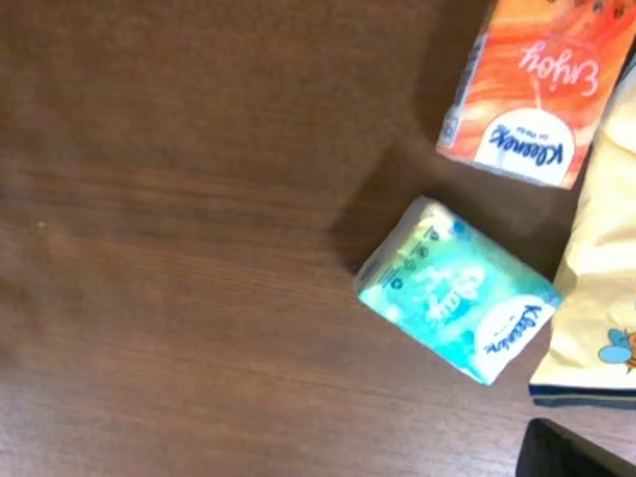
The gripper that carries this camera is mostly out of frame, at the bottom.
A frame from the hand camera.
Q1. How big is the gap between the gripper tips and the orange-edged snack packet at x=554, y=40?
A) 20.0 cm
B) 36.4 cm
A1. A

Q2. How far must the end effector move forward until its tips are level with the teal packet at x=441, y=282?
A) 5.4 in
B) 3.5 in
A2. A

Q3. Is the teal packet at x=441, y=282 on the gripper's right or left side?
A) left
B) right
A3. B

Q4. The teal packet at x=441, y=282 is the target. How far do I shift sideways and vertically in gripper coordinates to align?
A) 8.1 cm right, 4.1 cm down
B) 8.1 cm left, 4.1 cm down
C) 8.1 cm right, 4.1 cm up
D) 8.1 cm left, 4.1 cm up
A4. A

